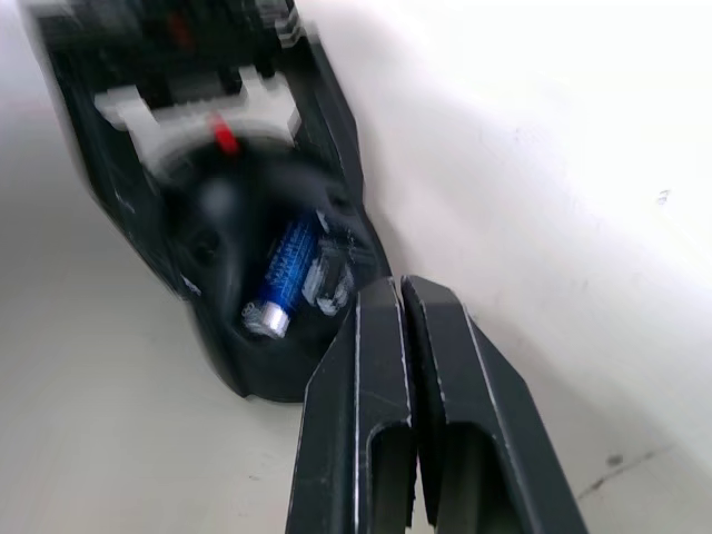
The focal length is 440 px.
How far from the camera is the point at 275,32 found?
0.496 ft

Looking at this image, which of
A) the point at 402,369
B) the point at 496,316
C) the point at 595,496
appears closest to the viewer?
the point at 402,369

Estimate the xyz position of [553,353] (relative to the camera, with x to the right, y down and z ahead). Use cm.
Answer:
(5.9, 2.8, 13.0)

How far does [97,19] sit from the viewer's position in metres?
0.125

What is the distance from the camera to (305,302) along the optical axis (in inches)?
4.98

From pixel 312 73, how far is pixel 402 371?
12.6 centimetres

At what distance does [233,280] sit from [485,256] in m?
0.085

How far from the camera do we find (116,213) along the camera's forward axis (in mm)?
125

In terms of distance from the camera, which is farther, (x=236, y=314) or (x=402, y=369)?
(x=236, y=314)

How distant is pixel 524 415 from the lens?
0.060 m

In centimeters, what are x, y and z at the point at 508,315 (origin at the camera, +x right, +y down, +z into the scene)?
(4.9, 1.7, 13.8)

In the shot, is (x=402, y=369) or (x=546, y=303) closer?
(x=402, y=369)

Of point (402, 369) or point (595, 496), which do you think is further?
point (595, 496)

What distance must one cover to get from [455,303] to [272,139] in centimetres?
10.5

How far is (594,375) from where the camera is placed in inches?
4.93

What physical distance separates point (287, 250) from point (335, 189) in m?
0.028

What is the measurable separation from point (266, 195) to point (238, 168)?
0.015 metres

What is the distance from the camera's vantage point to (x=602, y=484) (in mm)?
108

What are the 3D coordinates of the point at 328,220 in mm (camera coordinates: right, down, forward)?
(-8, -12, 134)

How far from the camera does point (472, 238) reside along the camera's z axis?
15.6cm

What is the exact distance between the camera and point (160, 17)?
0.130m

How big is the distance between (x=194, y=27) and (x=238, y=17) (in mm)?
15

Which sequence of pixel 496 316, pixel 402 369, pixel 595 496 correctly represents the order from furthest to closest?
pixel 496 316, pixel 595 496, pixel 402 369
